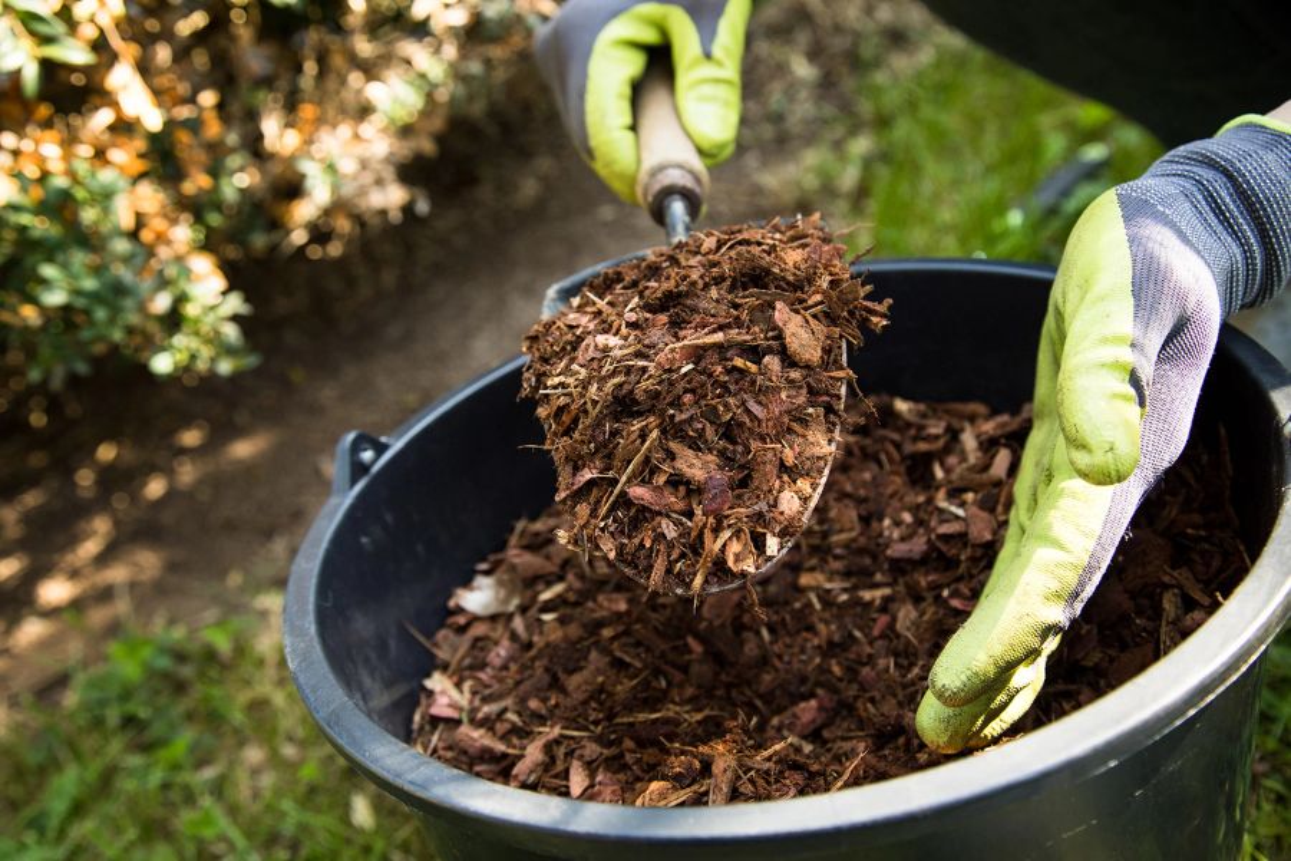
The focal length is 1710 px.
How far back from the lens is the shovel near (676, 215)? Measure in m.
Roughly 0.661 m
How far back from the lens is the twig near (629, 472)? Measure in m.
Roughly 0.568 m
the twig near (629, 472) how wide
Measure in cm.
Roughly 0.3 cm
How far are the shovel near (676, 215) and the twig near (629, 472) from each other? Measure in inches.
Roughly 5.3 in
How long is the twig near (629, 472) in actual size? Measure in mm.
Roughly 37 mm
